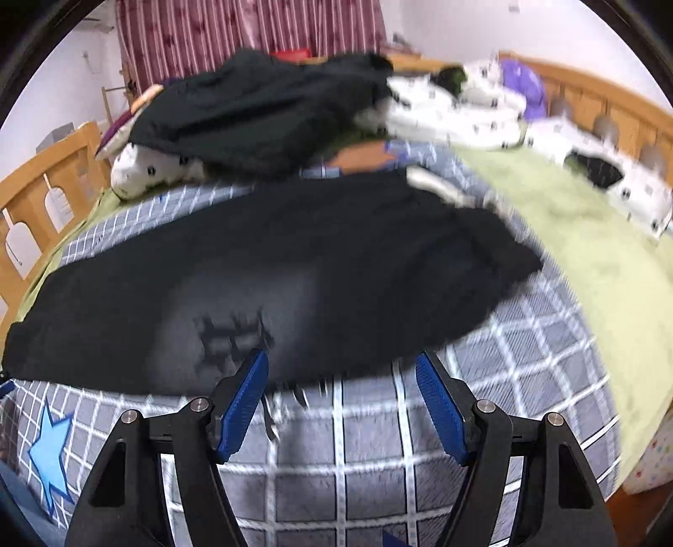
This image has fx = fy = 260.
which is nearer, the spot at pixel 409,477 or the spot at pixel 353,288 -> the spot at pixel 409,477
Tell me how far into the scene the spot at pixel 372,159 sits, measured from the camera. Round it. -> 17 inches
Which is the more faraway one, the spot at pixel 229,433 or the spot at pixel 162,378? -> the spot at pixel 162,378
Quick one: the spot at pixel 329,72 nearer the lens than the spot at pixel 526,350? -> no
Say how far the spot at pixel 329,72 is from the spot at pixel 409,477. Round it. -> 23 inches
